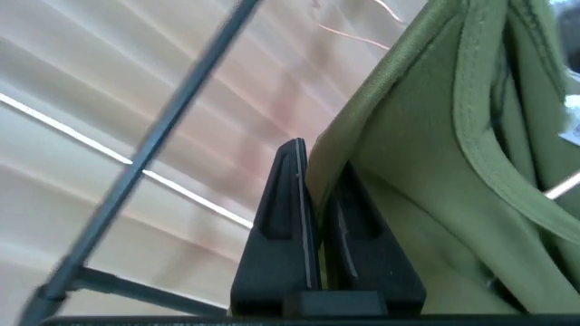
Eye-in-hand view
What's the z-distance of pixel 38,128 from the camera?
I'd say 51.6 centimeters.
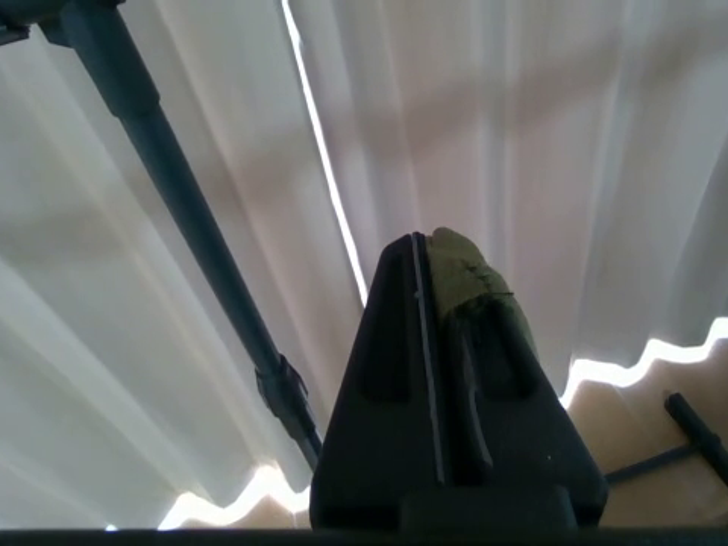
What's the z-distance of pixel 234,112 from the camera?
I'd say 54.6 centimeters.
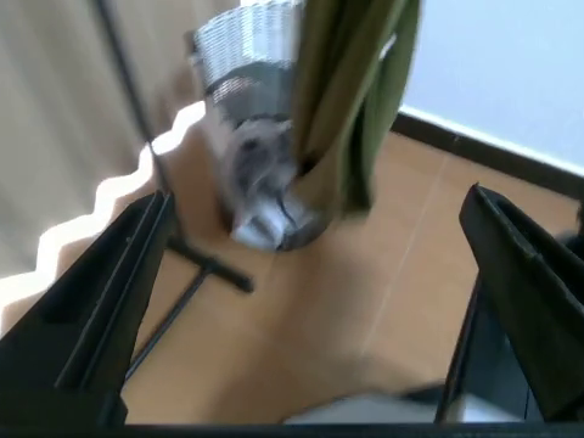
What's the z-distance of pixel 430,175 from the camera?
I'd say 121.0 centimeters.
